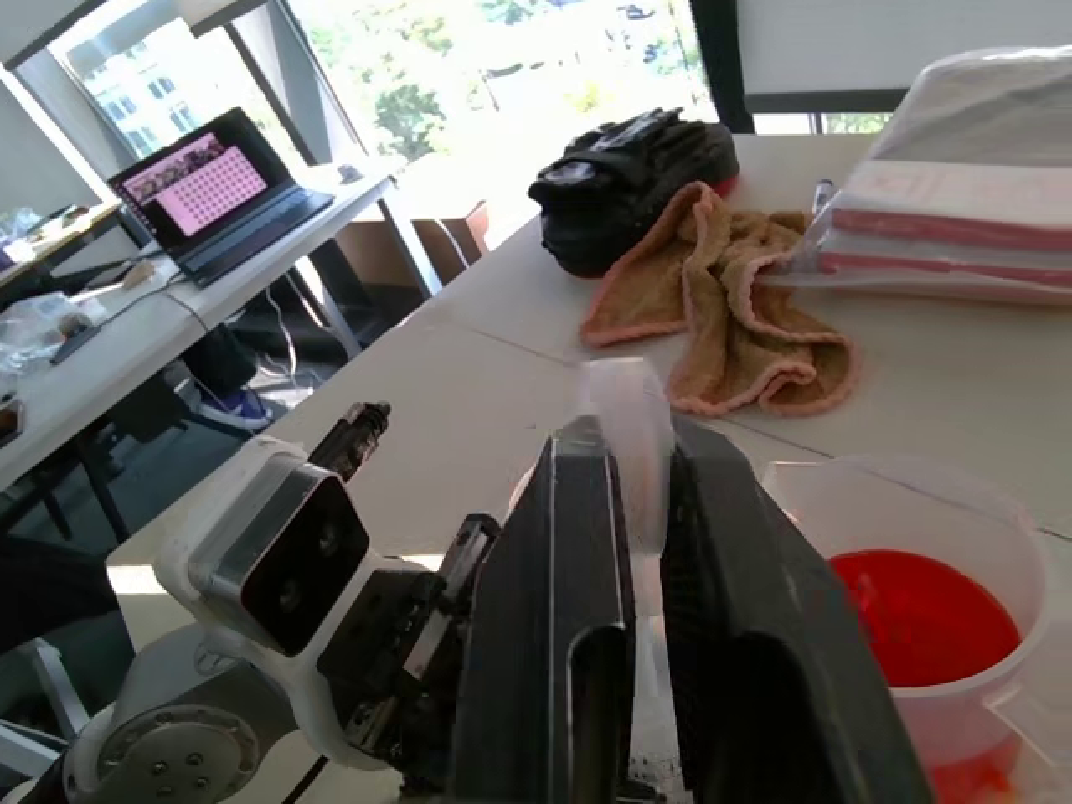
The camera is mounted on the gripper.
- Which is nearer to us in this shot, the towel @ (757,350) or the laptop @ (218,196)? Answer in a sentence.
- Of the towel @ (757,350) and the laptop @ (218,196), the one in front from the camera's view is the towel.
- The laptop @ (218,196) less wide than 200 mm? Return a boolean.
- False
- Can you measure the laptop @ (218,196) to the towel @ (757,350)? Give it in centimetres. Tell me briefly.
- Straight-line distance, the laptop @ (218,196) to the towel @ (757,350): 133.0 cm.
